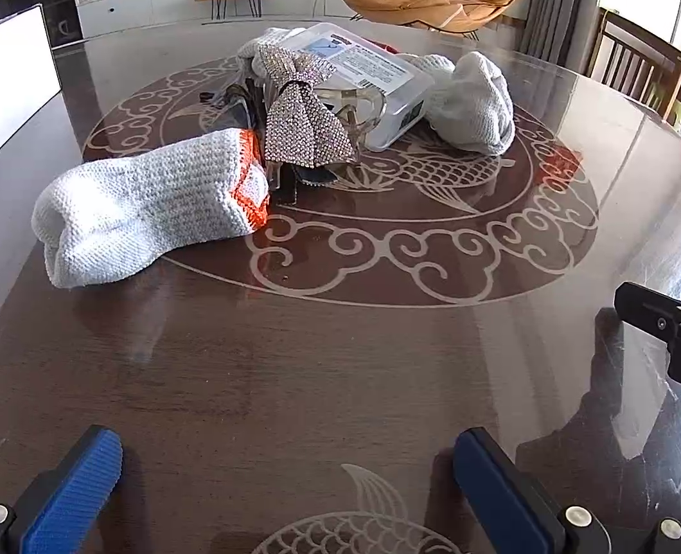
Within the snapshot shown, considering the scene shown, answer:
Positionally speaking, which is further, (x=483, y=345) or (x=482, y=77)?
(x=482, y=77)

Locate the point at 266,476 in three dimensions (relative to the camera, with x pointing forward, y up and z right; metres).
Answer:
(0.104, -0.058, -0.020)

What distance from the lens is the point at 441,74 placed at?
0.230 metres

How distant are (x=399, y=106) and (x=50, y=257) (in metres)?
0.187

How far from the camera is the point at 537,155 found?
26.4cm

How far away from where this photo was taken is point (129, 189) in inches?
4.97

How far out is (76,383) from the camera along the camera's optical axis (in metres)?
0.114

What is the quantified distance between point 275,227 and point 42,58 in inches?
12.94

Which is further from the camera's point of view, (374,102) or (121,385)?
(374,102)

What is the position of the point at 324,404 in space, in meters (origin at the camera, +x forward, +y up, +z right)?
(0.122, -0.041, -0.005)

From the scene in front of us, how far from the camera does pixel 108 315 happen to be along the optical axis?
0.134m

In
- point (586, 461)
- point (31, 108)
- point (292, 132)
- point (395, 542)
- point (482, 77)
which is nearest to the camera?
point (395, 542)

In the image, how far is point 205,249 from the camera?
162 millimetres

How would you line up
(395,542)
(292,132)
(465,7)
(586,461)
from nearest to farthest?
1. (395,542)
2. (586,461)
3. (292,132)
4. (465,7)

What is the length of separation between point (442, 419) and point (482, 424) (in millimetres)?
15

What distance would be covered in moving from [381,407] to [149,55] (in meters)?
0.443

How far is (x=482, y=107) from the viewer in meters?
0.208

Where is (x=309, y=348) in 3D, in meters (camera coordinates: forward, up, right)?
(0.135, -0.025, -0.010)

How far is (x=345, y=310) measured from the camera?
0.148 meters

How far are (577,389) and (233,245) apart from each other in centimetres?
15.8

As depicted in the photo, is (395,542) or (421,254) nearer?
(395,542)

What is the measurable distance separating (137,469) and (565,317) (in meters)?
0.182

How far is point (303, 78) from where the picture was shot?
0.169 m
